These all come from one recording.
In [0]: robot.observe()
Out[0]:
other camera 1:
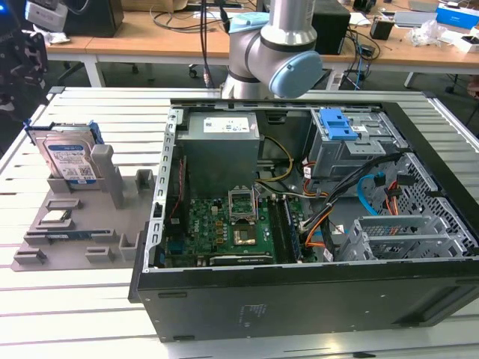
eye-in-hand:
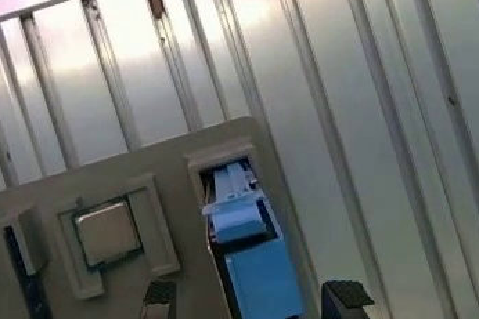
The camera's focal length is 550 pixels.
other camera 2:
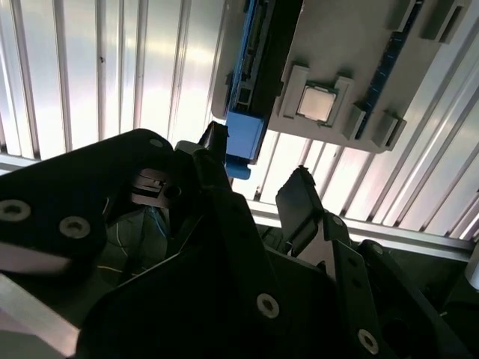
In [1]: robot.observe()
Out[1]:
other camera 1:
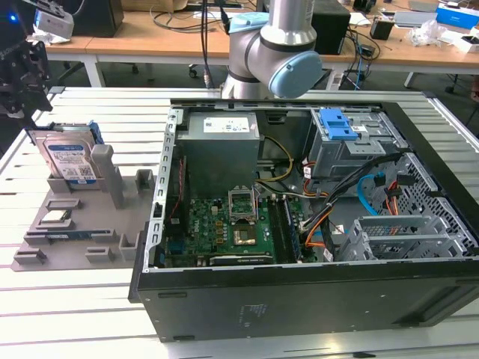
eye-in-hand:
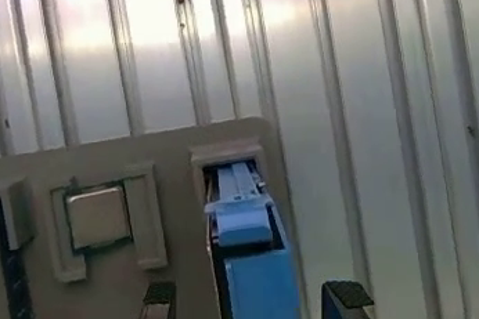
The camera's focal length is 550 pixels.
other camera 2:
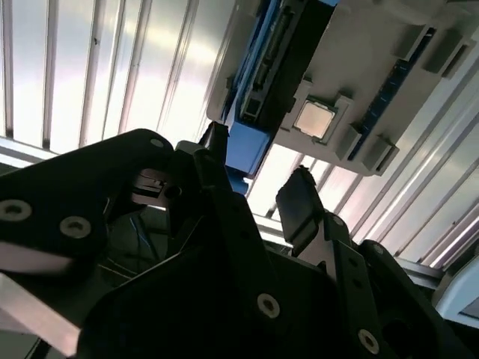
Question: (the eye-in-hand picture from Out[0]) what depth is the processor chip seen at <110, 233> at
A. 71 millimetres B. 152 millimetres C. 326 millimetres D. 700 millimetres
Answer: C

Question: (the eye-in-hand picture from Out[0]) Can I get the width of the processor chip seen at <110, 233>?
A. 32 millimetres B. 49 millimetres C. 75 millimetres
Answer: A

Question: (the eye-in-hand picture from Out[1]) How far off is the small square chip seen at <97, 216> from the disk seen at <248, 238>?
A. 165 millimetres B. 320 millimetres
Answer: A

